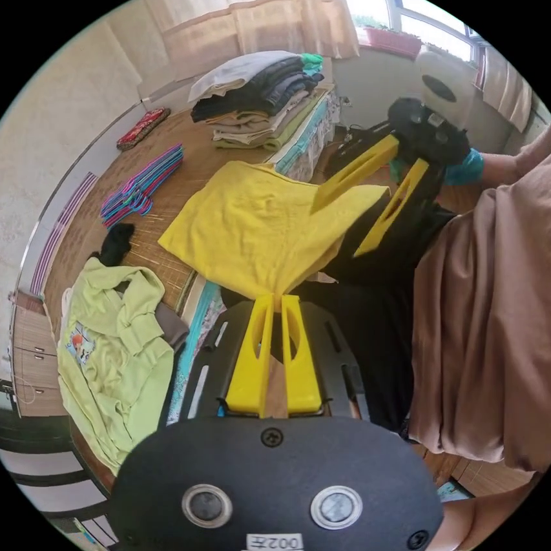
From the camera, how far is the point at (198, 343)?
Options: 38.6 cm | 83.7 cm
38.6 cm
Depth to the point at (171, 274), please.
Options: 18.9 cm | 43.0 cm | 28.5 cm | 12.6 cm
43.0 cm
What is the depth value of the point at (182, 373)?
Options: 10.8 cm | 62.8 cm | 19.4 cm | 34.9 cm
34.9 cm
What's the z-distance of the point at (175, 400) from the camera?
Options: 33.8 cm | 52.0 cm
33.8 cm
